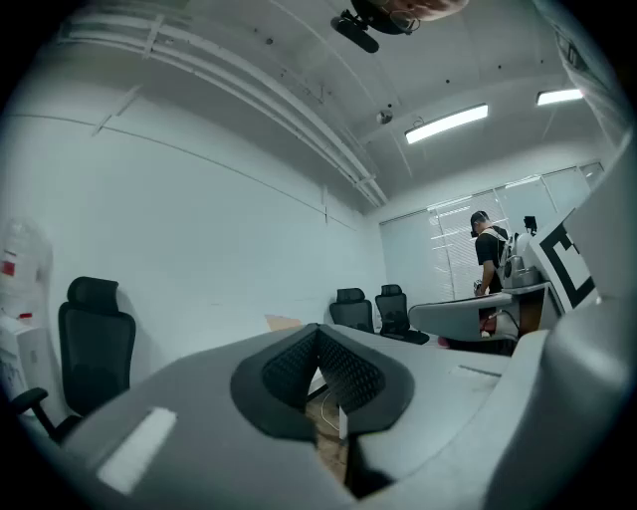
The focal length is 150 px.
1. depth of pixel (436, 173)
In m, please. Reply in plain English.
It's about 2.26m away.
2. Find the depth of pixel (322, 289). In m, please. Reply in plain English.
1.64m from the camera.
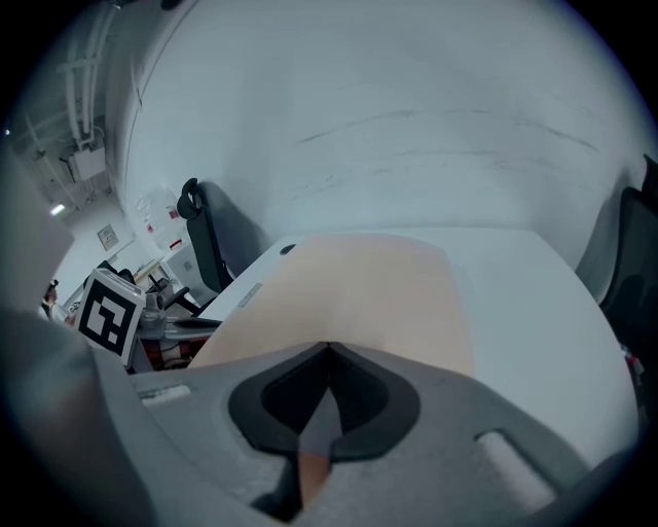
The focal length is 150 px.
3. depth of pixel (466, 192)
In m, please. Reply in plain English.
It's about 0.32m away.
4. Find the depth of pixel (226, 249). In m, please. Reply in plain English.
0.89m from the camera.
